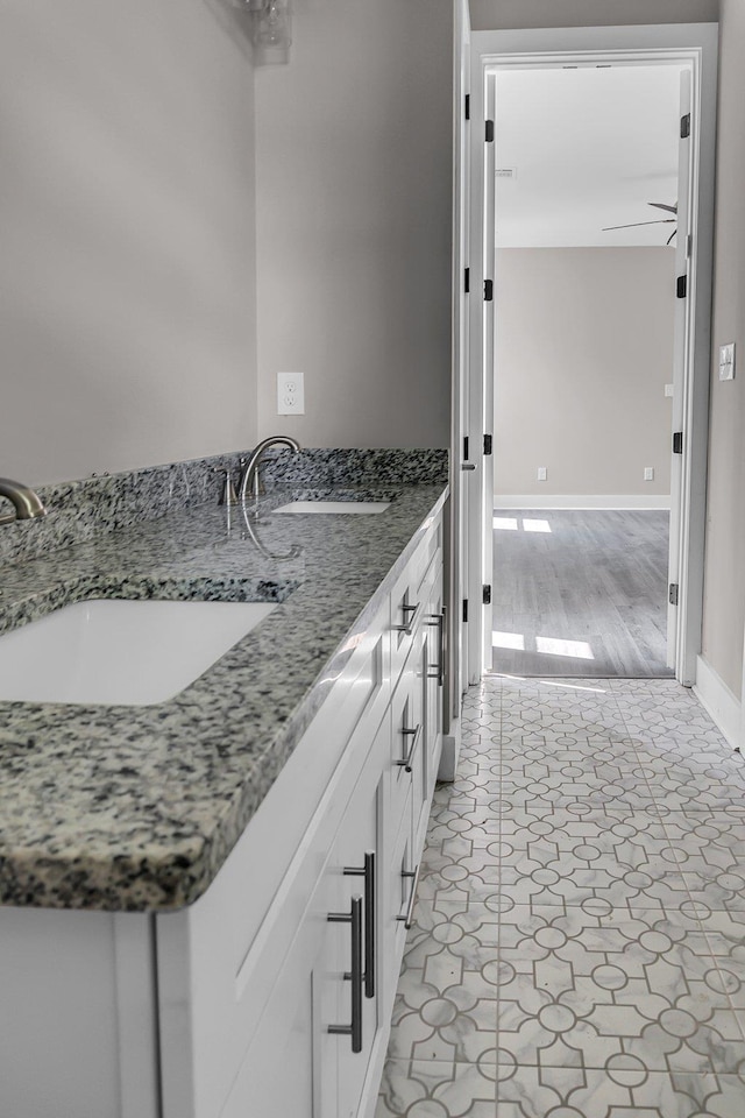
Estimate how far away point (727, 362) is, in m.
3.146
